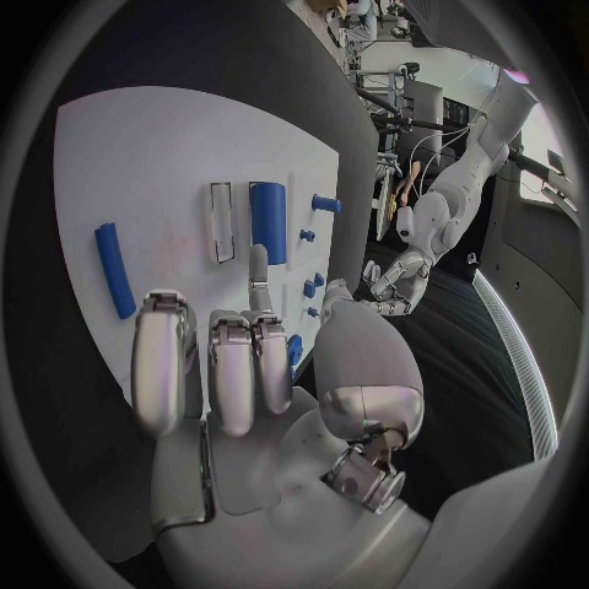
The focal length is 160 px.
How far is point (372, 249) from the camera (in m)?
1.981
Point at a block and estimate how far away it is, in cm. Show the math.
Position in the image: (269, 220)
Opposite edges: (251, 223), (284, 222)
Span in pixels = sqrt((284 - 251)**2 + (223 - 222)**2) = 33 px
Actual span ~ 3.0 cm
Distance from the camera = focal length * actual span / span in pixels = 160 * 3.0 / 33 = 14.5 cm
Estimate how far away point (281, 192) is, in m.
0.138
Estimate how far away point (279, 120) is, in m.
0.148
